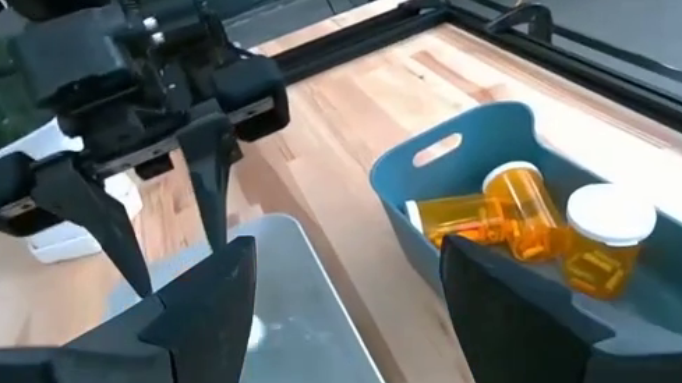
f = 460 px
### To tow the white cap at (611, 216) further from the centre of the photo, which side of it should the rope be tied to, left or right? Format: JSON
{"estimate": "right"}

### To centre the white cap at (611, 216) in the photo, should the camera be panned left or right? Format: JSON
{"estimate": "right"}

